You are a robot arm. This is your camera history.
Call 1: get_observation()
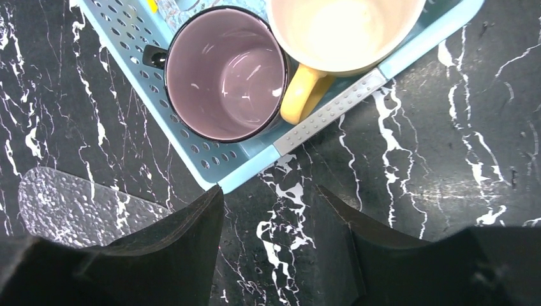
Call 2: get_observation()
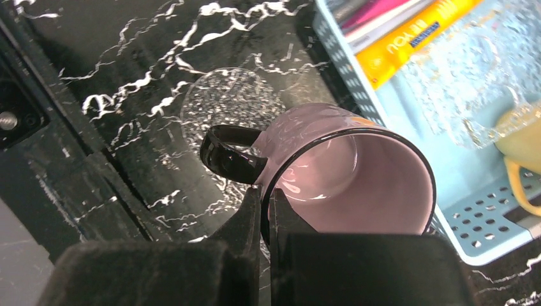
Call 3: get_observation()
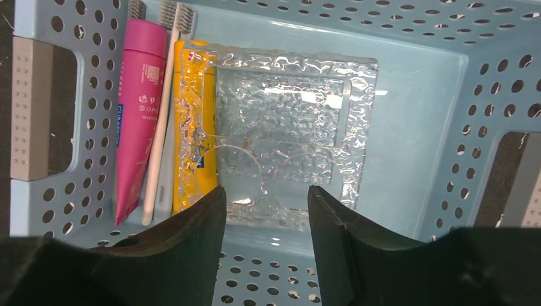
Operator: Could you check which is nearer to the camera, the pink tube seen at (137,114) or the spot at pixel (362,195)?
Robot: The pink tube seen at (137,114)
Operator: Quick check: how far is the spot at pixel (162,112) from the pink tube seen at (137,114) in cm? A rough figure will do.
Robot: About 2 cm
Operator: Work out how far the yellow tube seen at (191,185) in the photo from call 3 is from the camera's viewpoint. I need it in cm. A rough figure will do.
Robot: About 22 cm
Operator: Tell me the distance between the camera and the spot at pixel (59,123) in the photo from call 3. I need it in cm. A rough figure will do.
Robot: About 17 cm
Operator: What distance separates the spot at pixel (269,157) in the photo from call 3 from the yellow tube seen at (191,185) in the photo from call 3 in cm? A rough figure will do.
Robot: About 7 cm
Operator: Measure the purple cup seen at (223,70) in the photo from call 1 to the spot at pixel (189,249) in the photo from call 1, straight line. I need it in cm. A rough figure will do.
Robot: About 19 cm
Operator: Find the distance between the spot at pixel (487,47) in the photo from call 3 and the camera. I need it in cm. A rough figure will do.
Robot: About 19 cm
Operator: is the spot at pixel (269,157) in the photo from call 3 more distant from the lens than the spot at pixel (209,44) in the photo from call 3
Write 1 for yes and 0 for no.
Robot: 1
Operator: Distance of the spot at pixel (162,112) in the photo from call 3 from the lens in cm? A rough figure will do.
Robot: About 21 cm
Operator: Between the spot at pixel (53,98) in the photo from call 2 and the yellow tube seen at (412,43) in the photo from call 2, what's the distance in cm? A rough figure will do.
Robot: About 40 cm
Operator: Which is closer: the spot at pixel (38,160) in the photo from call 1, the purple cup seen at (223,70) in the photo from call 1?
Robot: The purple cup seen at (223,70) in the photo from call 1
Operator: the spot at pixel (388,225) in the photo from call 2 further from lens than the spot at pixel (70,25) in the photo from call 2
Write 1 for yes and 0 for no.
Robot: 0
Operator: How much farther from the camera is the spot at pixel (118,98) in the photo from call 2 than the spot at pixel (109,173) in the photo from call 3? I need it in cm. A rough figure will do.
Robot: 9 cm
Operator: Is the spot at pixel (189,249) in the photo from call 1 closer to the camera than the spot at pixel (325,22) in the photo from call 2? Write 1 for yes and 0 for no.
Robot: 1
